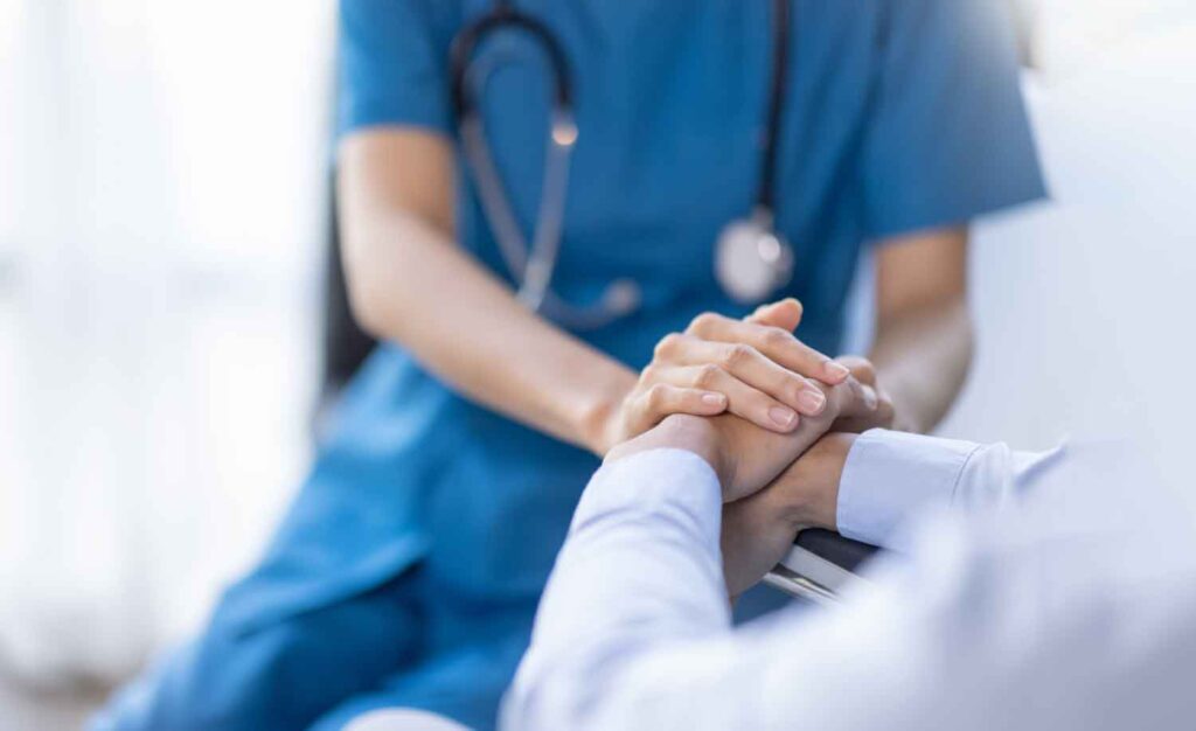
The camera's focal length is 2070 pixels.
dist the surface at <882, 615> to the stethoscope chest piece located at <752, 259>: 53.1 cm
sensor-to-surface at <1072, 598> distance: 84.1 cm
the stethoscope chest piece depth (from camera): 135.9 cm
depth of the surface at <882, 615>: 85.7 cm
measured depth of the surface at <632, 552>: 91.9 cm
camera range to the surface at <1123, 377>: 102.5 cm
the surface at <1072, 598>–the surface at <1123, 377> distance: 21.5 cm
